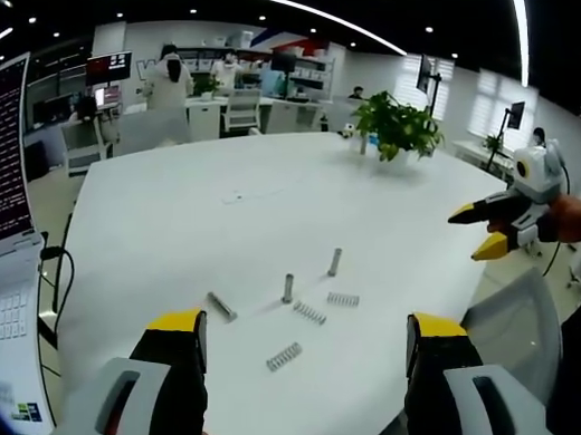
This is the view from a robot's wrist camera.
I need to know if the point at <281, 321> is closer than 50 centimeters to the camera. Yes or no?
Yes.

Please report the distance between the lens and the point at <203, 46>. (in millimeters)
Somewhere near 4151 millimeters.

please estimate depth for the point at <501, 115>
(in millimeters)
Roughly 3232 millimeters from the viewpoint.

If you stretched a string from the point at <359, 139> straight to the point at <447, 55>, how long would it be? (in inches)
The distance is about 218.3 inches.

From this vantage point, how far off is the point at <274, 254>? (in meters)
Looks like 0.458 meters.

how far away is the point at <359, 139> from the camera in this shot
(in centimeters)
The camera is 109.1 centimeters from the point at <359, 139>.

